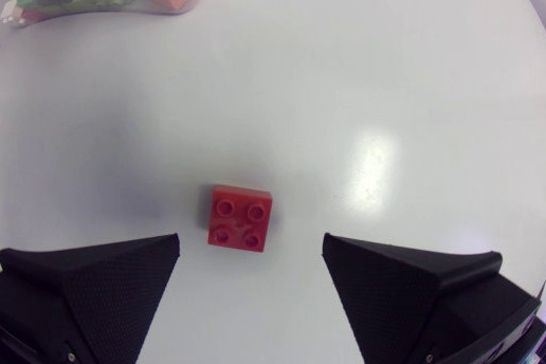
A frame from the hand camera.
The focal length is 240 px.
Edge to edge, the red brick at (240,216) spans 1.2 inches.
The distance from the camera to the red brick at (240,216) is 4.9 inches.
